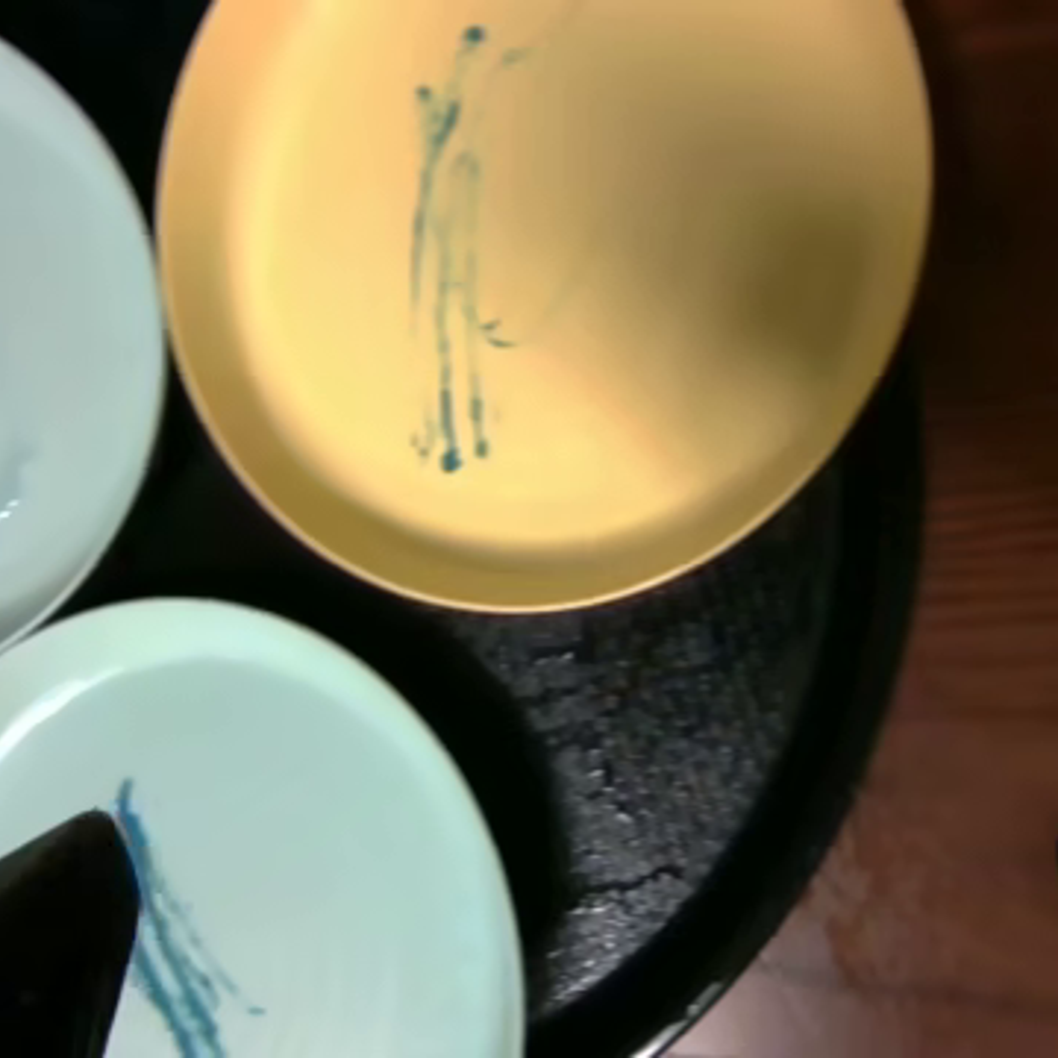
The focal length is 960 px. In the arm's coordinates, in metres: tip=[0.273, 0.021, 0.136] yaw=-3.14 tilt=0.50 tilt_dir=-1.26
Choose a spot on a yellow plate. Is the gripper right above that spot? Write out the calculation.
Yellow plate: pixel (589, 265)
Spot straight below the gripper: (672, 695)
Error right in the image ≈ -0.019 m
Error up in the image ≈ 0.102 m
Image right, in the arm's axes = (cos(yaw), sin(yaw)) = (cos(-3.14), sin(-3.14)) = (-1.000, -0.002)
Image up, in the arm's axes = (-sin(yaw), cos(yaw)) = (0.002, -1.000)
Move = error right × image right + error up × image up = -0.019 × (-1.000, -0.002) + 0.102 × (0.002, -1.000) = (0.019, -0.102) m
Goal = tip + move = (0.273, 0.021) + (0.019, -0.102) = (0.292, -0.081) m
Distance to move = √(0.019² + (-0.102)²) = 0.104 m
Lined up (within 0.02 m)? 0.104 ≥ 0.02, so no
